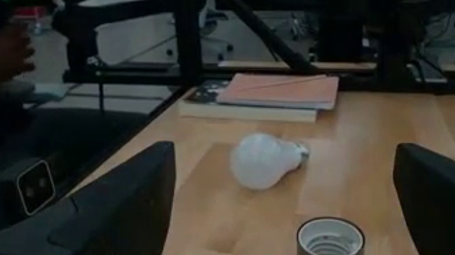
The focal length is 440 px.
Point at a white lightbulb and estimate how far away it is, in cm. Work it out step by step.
Location: (268, 157)
Edge pixels: (236, 177), (286, 142)
Size in the image = √((286 − 236)² + (177 − 142)²) = 61 px
Real size ≈ 6.4 cm
Distance from the camera = focal length × real size / size in the image = 440 × 6.4 / 61 = 46.2 cm
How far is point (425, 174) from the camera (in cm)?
9.0
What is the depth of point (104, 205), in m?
0.07
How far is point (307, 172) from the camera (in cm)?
49.7
